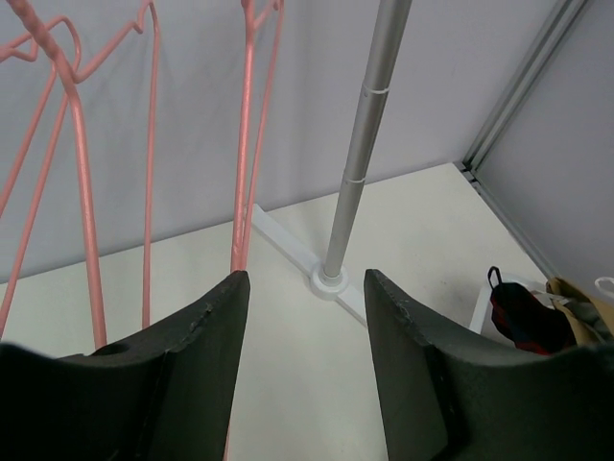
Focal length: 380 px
Distance of the point at [192, 337] from camera < 20 centimetres? Reply YES or NO.
YES.
If I drew a straight line from the point at [180, 266] to the point at [192, 337], how long would it be? Measure in cm.
52.0
How far does the camera sit from the point at [593, 101]? Measure in cm.
55.7
Looking at this photo, would you say the point at [165, 60] is nearer to the camera than the point at [180, 266]? Reply YES or NO.
YES.
Camera distance of the point at [438, 272]? Measure in cm.
61.4
Estimate, in the real 3D scene, the distance from the point at [593, 101] to the point at [438, 272]. Measure in cm.
34.3
how far apart the point at [165, 60] and the point at [307, 279]
Measure in cm.
35.1
